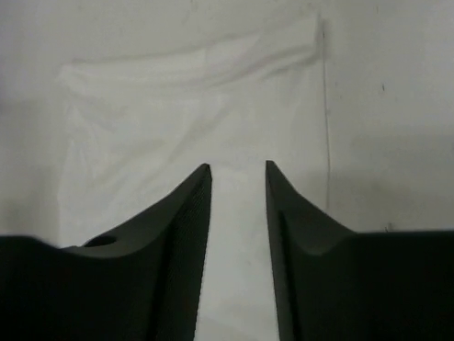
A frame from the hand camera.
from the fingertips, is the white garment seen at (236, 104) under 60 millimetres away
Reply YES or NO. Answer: NO
